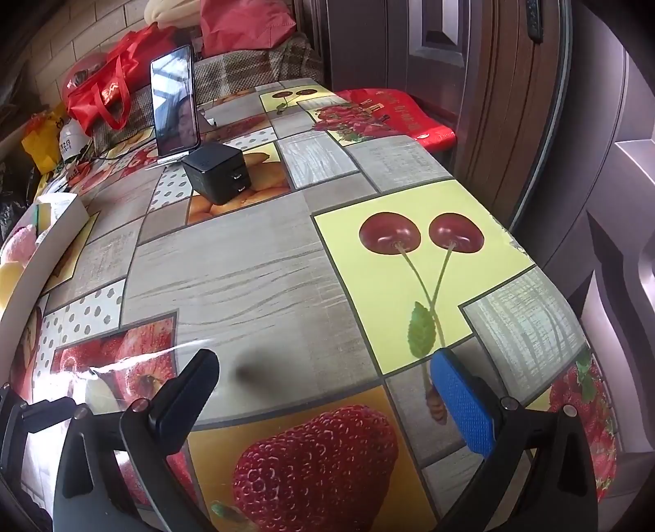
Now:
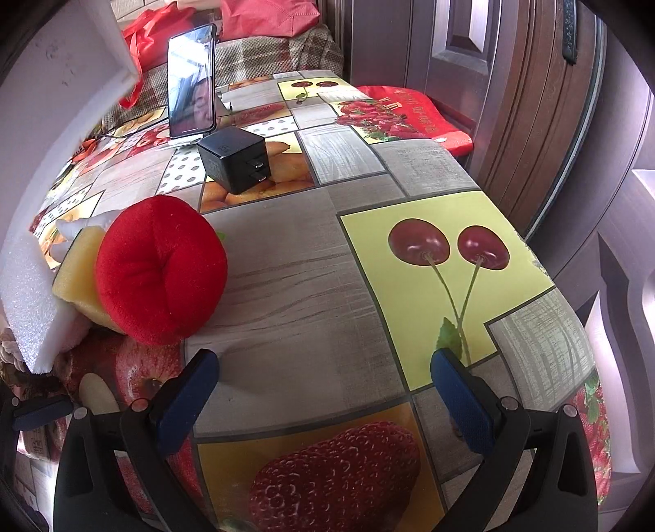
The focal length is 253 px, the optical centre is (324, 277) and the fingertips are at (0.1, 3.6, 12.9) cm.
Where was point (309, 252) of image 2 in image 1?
[284, 251]
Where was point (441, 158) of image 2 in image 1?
[414, 152]
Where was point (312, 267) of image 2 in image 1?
[287, 264]
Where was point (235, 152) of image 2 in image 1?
[214, 166]
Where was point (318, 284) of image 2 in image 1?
[292, 279]
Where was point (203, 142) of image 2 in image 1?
[187, 158]
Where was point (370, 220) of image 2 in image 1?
[342, 217]
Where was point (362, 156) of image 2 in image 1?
[336, 159]
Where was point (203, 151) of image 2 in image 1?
[187, 167]
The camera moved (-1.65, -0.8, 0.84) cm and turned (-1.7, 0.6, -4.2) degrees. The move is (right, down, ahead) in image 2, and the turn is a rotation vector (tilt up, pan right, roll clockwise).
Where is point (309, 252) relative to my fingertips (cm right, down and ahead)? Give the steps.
In image 1: (284, 251)
Lens distortion: small
Corrected for the turn = (284, 251) rotated by (1.7, -0.6, 4.2) degrees = (283, 240)
Disparity in x = 283 − 309 = -26 px
Pixels from centre = 283 − 324 = -41 px
Depth = (focal length × move right − pixels from centre × move ahead) / disparity = (253 × (-1.65) − (-41) × 0.84) / (-26) = (-417.45 − (-34.44)) / (-26) = -383.01 / (-26) = 14.7 cm
Right of the camera = (x − centre x) × depth / focal length = (309 − 324) × 14.7 / 253 = -0.9 cm
Down from the camera = (y − centre y) × depth / focal length = (252 − 277) × 14.7 / 253 = -1.5 cm
Offset = (right, down, depth) − fingertips = (-0.9, -1.5, 14.7) − (0.1, 3.6, 12.9) = (-1.0, -5.1, 1.8) cm
Would the fingertips close on that exact spot? no
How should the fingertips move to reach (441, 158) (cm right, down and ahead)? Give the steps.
In image 1: (414, 152)
Lens distortion: too large to triangulate
Depth by eye ≈ 19.5 cm
Right of the camera ≈ 10.8 cm
Down from the camera ≈ -10.9 cm
Offset = (right, down, depth) − fingertips = (10.8, -10.9, 19.5) − (0.1, 3.6, 12.9) = (10.7, -14.5, 6.6) cm
Would the fingertips close on that exact spot? no
